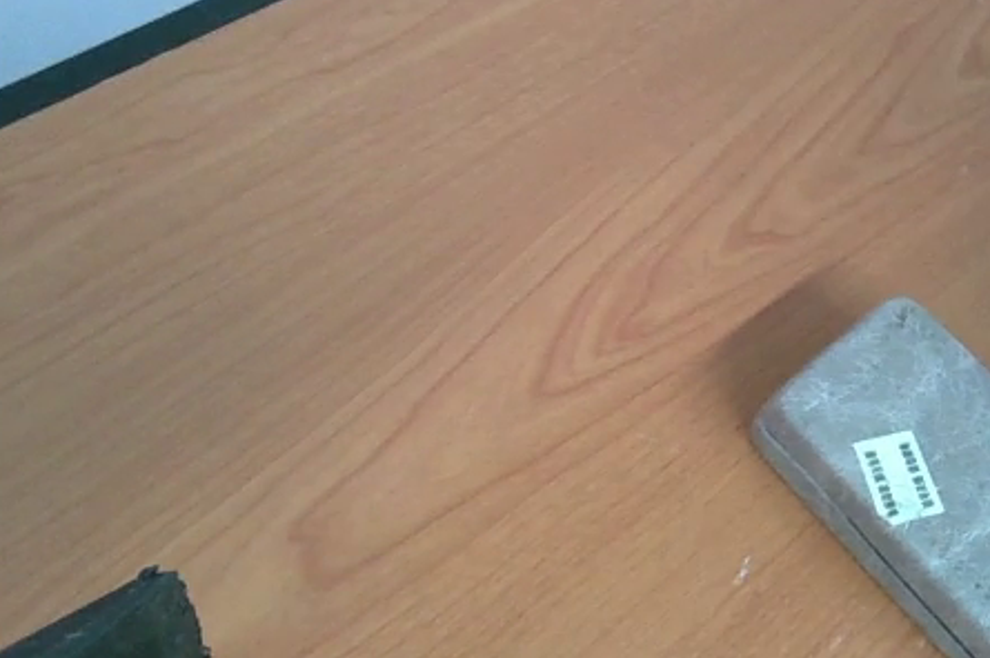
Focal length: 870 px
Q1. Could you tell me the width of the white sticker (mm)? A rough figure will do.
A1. Around 19 mm across.

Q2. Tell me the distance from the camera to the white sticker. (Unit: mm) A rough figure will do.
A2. It's roughly 262 mm from the lens.

